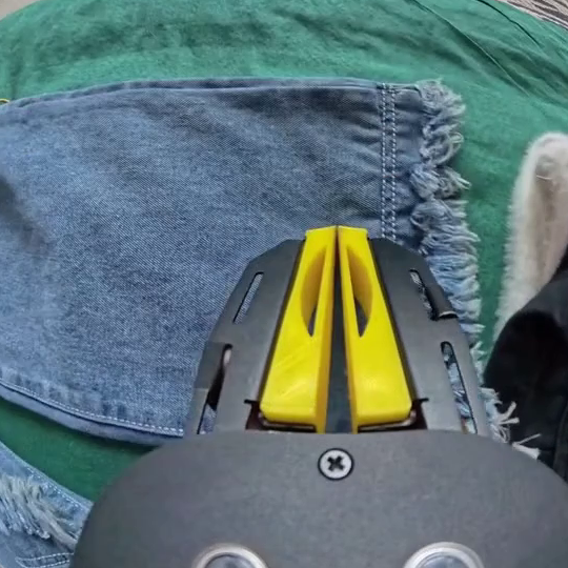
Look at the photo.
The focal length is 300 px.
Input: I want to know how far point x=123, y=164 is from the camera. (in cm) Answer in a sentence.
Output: In camera coordinates, point x=123, y=164 has a depth of 25.4 cm.
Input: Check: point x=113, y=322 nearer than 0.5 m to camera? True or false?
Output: True.
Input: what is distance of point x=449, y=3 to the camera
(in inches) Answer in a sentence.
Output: Seen from the camera, point x=449, y=3 lies at a depth of 10.3 in.
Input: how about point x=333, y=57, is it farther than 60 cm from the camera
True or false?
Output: False.
